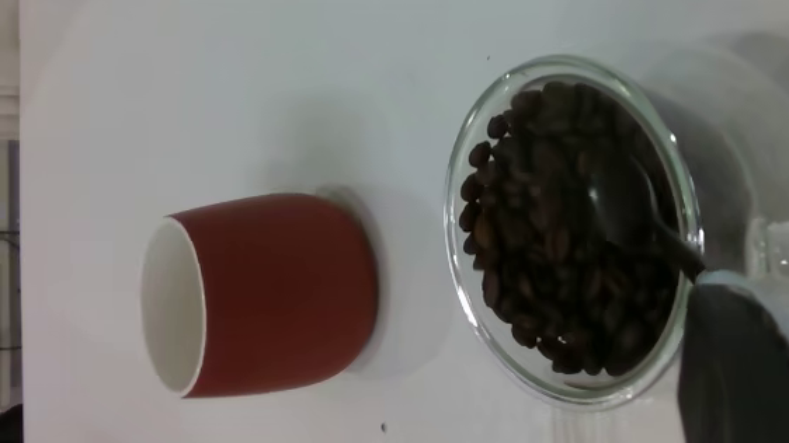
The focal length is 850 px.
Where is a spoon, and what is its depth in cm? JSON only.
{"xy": [619, 184], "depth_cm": 20.9}
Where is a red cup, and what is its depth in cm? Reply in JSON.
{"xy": [260, 285], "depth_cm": 36.6}
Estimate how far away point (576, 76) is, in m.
0.224
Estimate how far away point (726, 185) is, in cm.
26.7
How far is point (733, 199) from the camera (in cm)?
26.6
